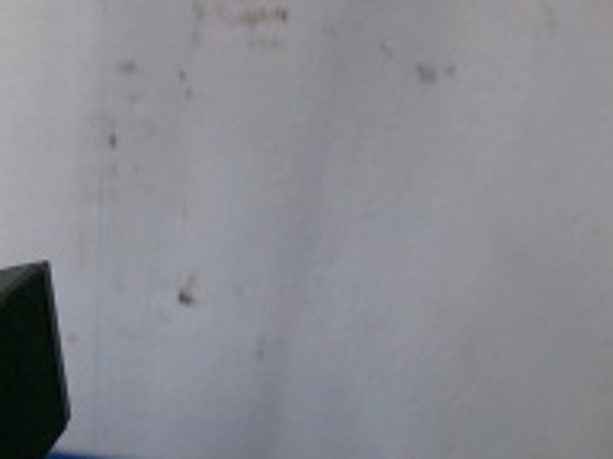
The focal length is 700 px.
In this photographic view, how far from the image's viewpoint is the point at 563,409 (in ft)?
1.037

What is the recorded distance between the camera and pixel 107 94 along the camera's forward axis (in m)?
0.303

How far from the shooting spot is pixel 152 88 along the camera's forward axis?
0.990 feet

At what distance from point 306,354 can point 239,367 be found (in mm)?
32

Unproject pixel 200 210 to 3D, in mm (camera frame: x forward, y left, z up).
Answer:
(309, 46, 8)

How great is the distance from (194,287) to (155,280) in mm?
18

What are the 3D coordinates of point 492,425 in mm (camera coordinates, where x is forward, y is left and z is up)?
(319, -88, -92)

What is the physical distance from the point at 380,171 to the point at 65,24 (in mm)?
145

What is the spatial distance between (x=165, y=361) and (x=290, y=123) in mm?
123

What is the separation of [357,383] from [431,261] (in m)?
0.066

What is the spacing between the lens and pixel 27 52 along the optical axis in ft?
0.991

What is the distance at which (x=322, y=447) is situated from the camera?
12.81 inches

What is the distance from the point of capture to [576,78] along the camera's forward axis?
0.291 metres

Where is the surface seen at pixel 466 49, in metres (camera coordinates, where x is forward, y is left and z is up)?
(0.291, -0.067, 0.074)

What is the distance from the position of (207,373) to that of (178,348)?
0.059 ft

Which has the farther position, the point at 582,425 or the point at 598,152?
the point at 582,425

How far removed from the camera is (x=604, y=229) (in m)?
0.301

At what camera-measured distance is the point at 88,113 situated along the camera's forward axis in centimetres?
30.5

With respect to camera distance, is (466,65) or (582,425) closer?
(466,65)

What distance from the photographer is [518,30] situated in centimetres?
28.9
